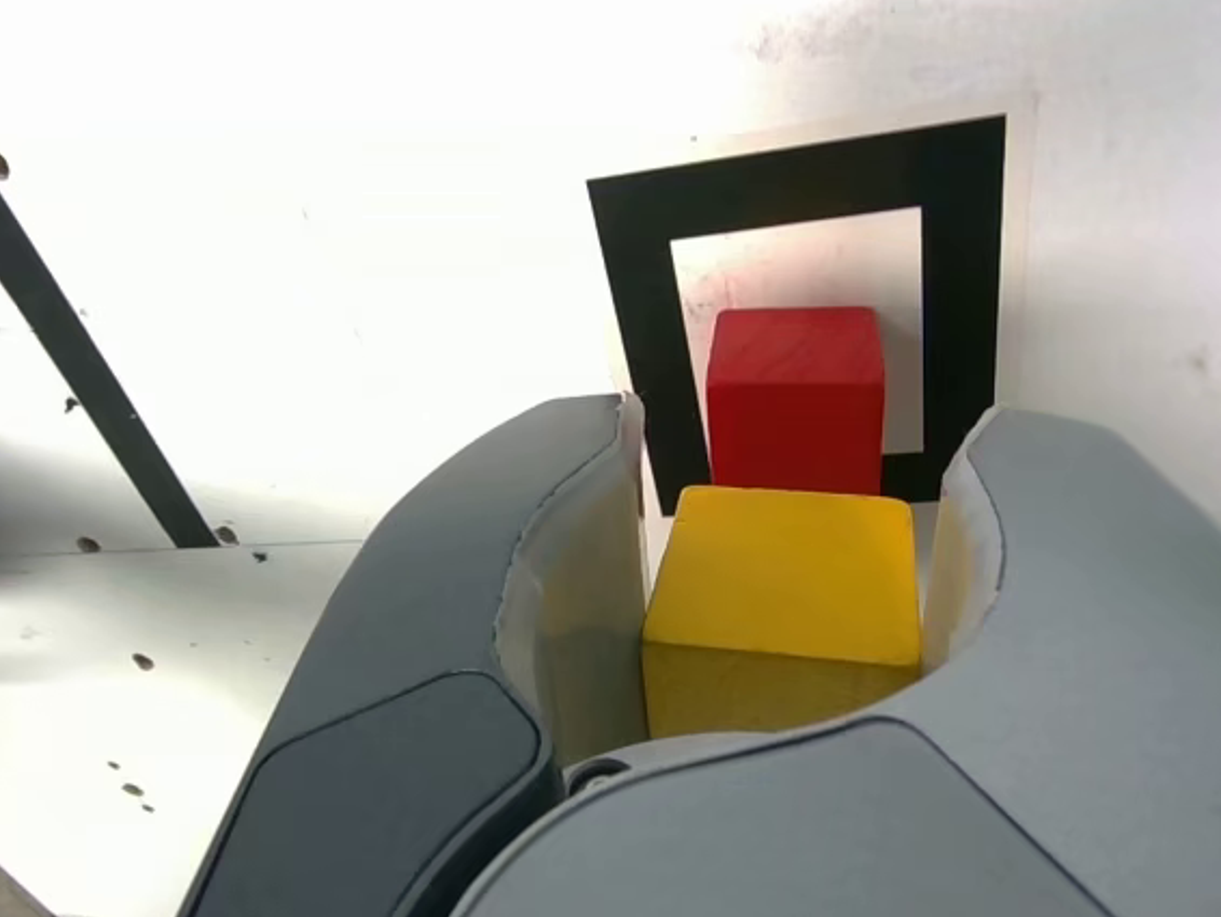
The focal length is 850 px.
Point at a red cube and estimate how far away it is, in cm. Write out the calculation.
Location: (794, 380)
Opposite edges: (708, 400), (883, 400)
Apparent span = 883 - 708 = 175 px
Physical span ~ 3.9 cm
Distance from the camera = focal length * physical span / apparent span = 850 * 3.9 / 175 = 18.9 cm
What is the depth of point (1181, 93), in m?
0.176
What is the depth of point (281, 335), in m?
0.251
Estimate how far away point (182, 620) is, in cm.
34.1
